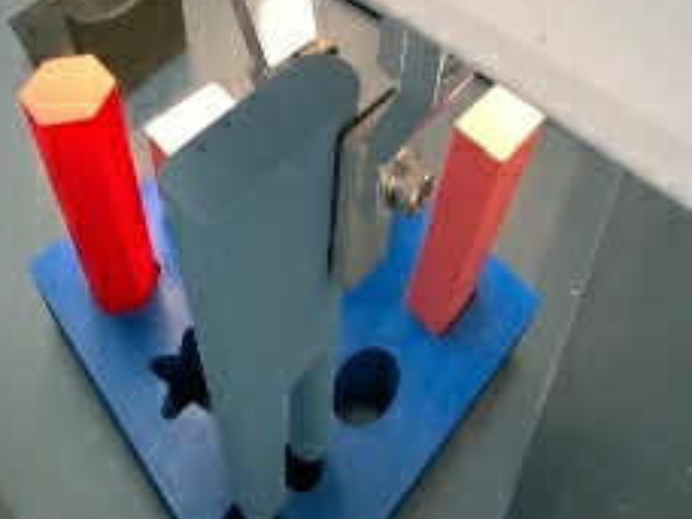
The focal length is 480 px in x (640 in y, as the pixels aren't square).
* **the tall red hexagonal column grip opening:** 3.9 cm
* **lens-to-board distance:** 23.8 cm
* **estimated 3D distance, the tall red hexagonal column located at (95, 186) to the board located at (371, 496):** 17.5 cm
